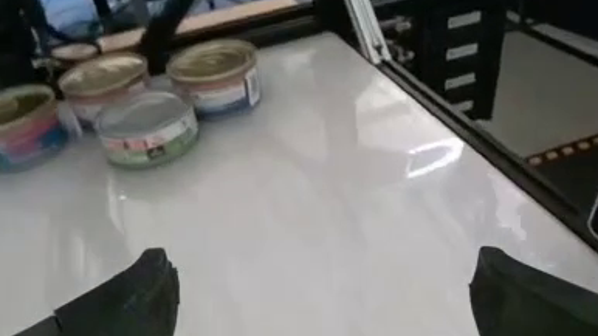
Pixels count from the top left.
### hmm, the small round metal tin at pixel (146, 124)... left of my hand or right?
left

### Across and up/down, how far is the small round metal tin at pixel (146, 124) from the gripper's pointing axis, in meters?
0.119 left and 0.035 down

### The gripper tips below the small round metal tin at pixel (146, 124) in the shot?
yes

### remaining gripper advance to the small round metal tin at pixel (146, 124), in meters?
0.307

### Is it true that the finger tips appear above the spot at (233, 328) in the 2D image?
yes

